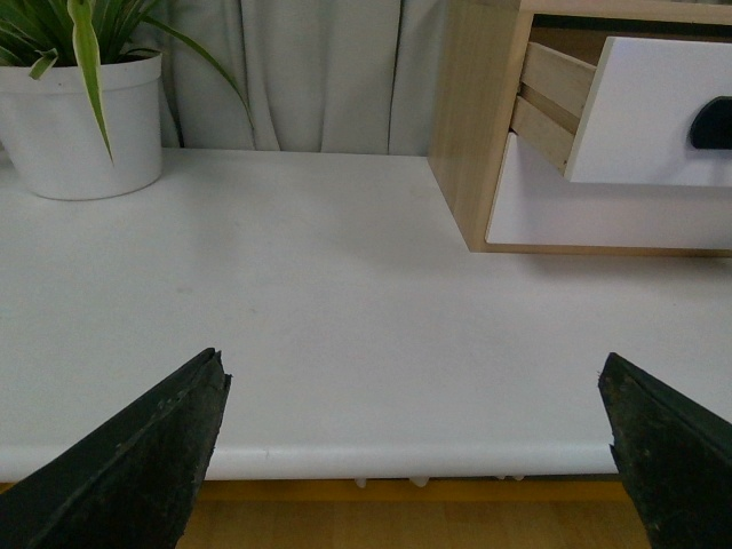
1. distance point (x=48, y=434) and point (x=491, y=251)
Give it in centimetres.
36.4 centimetres
2. Along the viewing direction, how far away is point (x=48, y=434)? Give it in centimetres.
24.6 centimetres
3. How far is point (x=268, y=98) from me, looking through this camera? Give it in centimetres.
60.2 centimetres
4. How much further away from here is point (x=347, y=302) than point (x=687, y=402)? Give it in centimetres.
28.0 centimetres
5. Tell me the distance from the viewpoint to point (x=491, y=251). Give it in centimetres.
43.2 centimetres
6. How far does the camera sit from point (x=502, y=334)? Give it in centimetres.
33.7 centimetres
7. How far are point (x=268, y=98) and point (x=502, y=334) from each other? Give it in centimetres.
44.9 centimetres
